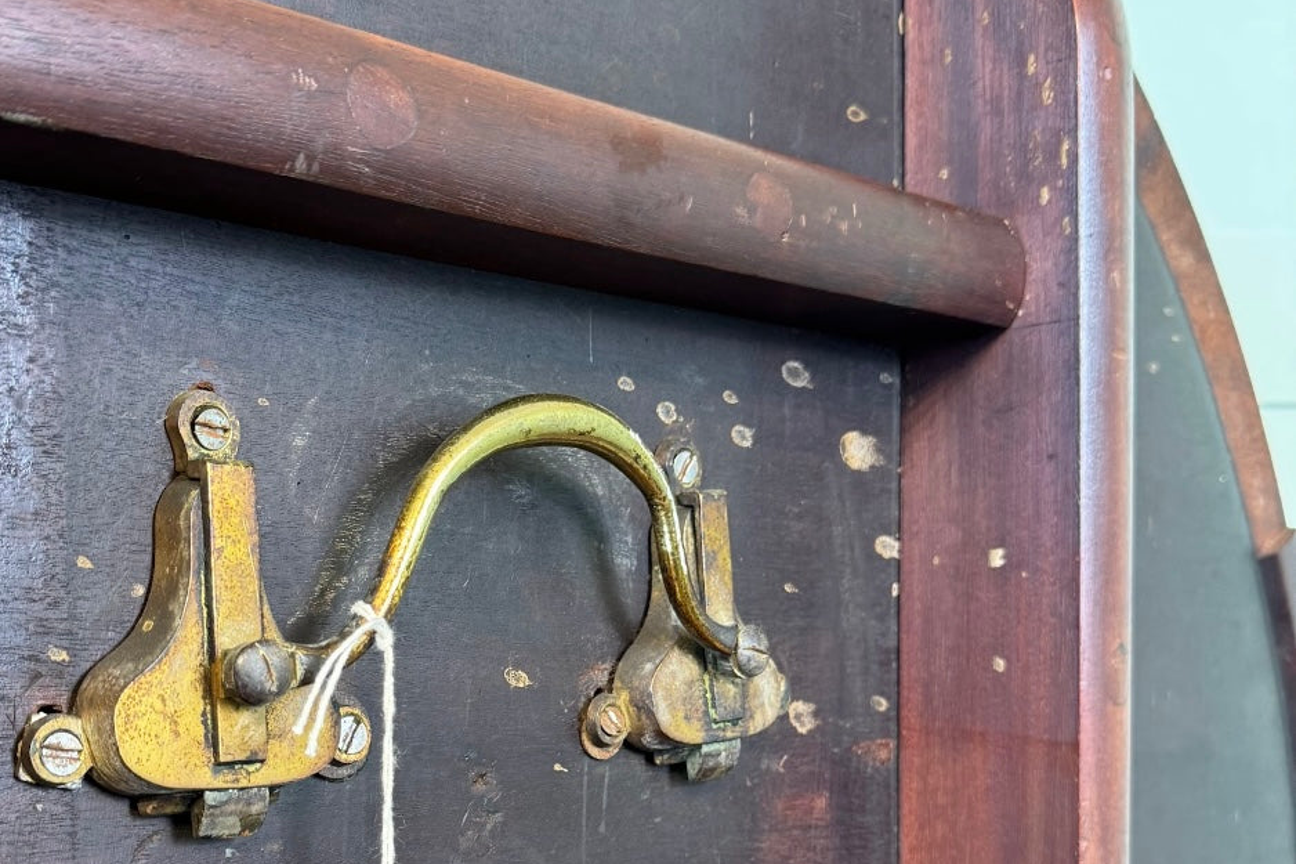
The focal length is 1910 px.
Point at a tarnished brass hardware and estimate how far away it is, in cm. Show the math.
Location: (250, 678)
Edges: (24, 729), (734, 581)
Apparent span = sqrt((734 - 24)**2 + (729 - 581)**2) = 725 px
Real span ~ 12.1 cm
Depth = focal length * real span / apparent span = 1910 * 12.1 / 725 = 31.9 cm
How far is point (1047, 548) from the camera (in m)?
0.414
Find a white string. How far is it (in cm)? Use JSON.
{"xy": [387, 744], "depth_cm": 32.8}
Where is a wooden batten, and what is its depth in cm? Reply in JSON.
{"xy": [341, 132], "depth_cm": 30.1}
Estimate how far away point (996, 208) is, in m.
0.415
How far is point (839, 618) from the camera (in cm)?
42.9
